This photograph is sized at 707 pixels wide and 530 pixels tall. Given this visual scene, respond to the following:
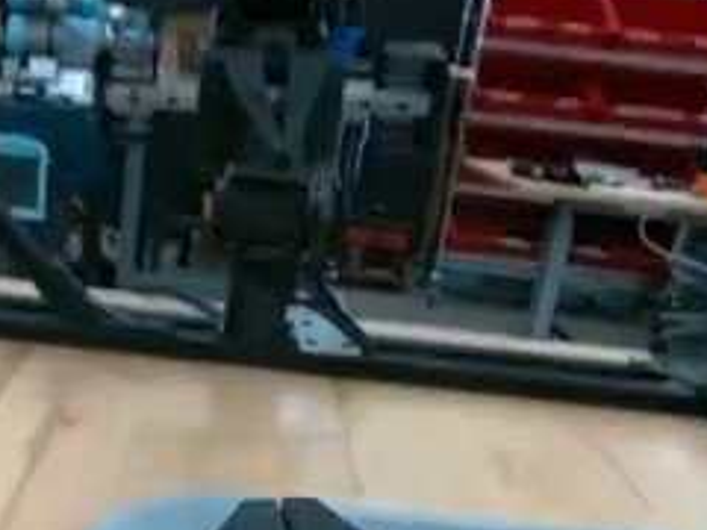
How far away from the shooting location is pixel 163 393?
2.148 feet

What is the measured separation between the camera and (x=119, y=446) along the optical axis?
555 mm

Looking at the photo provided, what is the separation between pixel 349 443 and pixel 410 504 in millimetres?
84

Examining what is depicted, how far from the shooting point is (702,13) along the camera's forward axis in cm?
353.4

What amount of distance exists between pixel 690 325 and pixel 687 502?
311.2 cm

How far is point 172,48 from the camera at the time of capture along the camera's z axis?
1.781ft

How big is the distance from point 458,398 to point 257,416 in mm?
172

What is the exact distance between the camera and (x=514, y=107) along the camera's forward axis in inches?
135.45

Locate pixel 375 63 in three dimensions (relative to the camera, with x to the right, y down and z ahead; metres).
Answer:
(0.008, -0.106, 0.530)

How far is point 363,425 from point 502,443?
3.71 inches

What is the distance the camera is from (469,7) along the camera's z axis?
3.606m

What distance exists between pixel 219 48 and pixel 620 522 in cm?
35.1

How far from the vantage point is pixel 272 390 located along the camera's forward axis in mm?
696

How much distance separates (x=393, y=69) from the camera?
0.531 metres

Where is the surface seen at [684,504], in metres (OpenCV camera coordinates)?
(0.200, 0.149, 0.617)

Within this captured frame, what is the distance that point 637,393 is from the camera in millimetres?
779

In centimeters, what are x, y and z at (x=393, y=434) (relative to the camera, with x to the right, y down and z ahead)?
(2.4, 11.5, 65.0)
